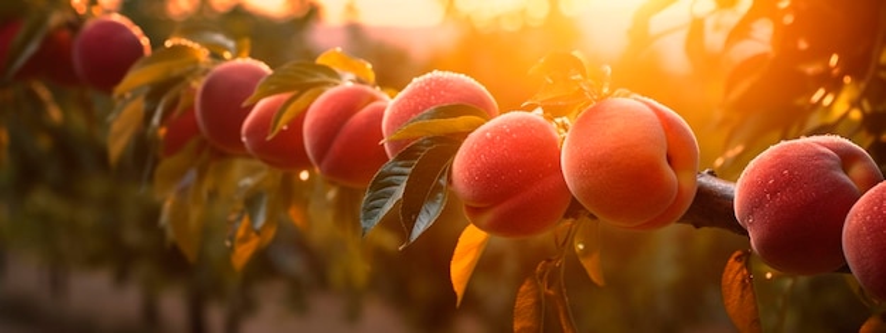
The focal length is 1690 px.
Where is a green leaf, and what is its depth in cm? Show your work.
Location: (426, 187)
Endpoints: (402, 247), (445, 138)
Size in pixels = √((445 - 402)² + (247 - 138)²) = 117 px
Actual size ≈ 6.4 cm
Distance = focal length · actual size / size in pixels = 1690 · 6.4 / 117 = 92.4 cm
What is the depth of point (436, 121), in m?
0.92
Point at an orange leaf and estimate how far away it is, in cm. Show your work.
Location: (466, 258)
Endpoints: (456, 305), (476, 227)
Size in pixels = √((476 - 456)² + (305 - 227)²) = 81 px
Actual size ≈ 4.8 cm
Distance = focal length · actual size / size in pixels = 1690 · 4.8 / 81 = 100.1 cm
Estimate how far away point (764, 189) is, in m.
0.82
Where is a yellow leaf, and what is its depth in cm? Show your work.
Location: (162, 67)
Endpoints: (113, 88), (204, 48)
Size in pixels = √((204 - 113)² + (88 - 48)²) = 99 px
Actual size ≈ 7.4 cm
Distance = focal length · actual size / size in pixels = 1690 · 7.4 / 99 = 126.3 cm
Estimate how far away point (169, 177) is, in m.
1.31
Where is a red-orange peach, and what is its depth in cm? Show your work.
Location: (631, 163)
Endpoints: (573, 123), (691, 203)
Size in pixels = √((691 - 573)² + (203 - 123)²) = 143 px
Actual size ≈ 7.2 cm
Distance = focal length · actual size / size in pixels = 1690 · 7.2 / 143 = 85.1 cm
